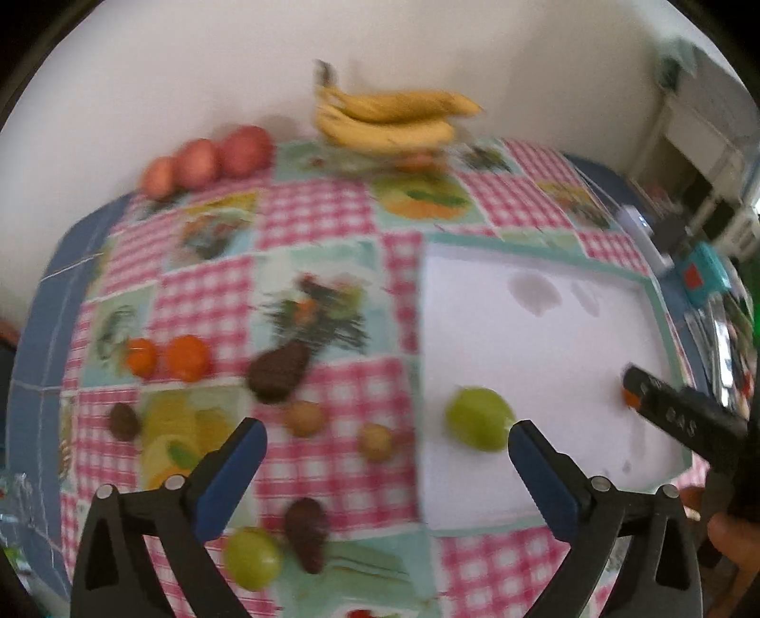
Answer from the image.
Cropping slivers off the image's lower edge, which object is lost sooner, the green mango or the dark fruit at x=307, y=533?
(A) the green mango (B) the dark fruit
(B) the dark fruit

Which way would a fan aimed from the green mango at the avocado push the air, left or right as seen by the camera?
(A) left (B) right
(A) left

If the green mango is to end up where the dark fruit at x=307, y=533 is now, must it go left or right in the camera view?
(A) left (B) right
(A) left

